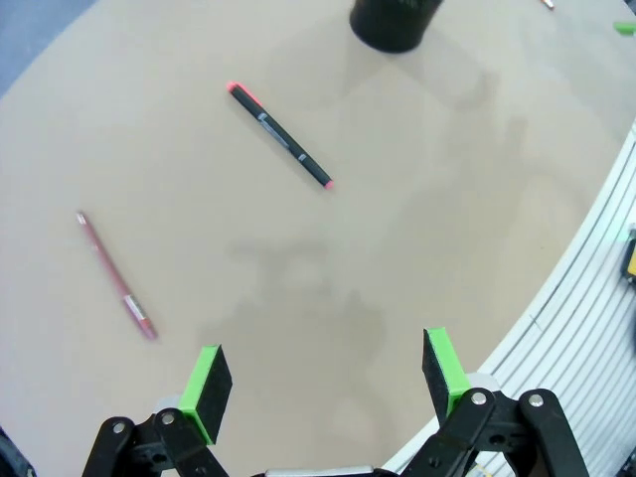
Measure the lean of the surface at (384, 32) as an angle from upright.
approximately 1 degree

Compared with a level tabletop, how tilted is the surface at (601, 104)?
approximately 0 degrees

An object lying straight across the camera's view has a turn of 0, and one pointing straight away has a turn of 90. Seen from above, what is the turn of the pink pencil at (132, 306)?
approximately 53 degrees

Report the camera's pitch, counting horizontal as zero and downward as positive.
approximately 83 degrees

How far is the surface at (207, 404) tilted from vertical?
approximately 5 degrees

